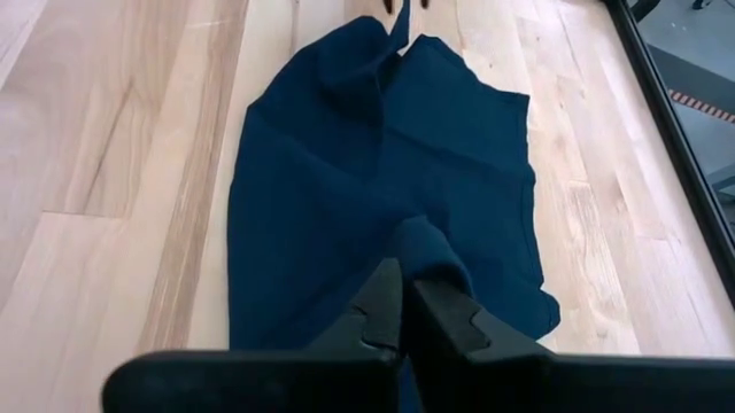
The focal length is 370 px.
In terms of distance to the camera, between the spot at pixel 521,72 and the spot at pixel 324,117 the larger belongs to the spot at pixel 521,72.
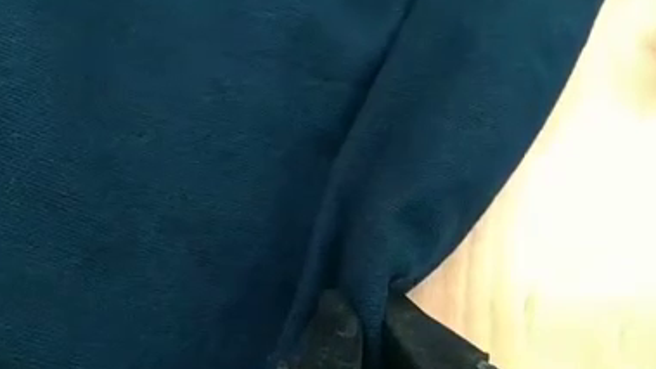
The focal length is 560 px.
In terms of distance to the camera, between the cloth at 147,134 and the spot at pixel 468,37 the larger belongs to the spot at pixel 468,37.
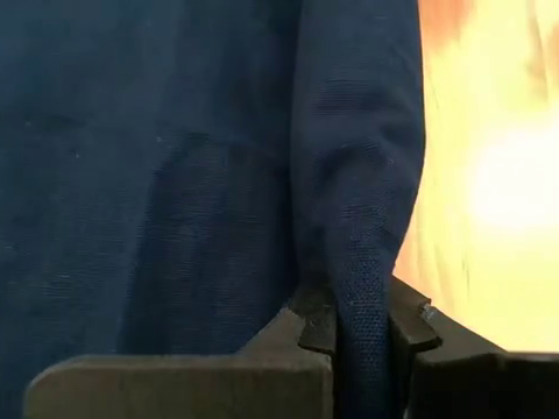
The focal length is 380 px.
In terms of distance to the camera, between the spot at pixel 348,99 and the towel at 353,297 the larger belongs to the spot at pixel 348,99.
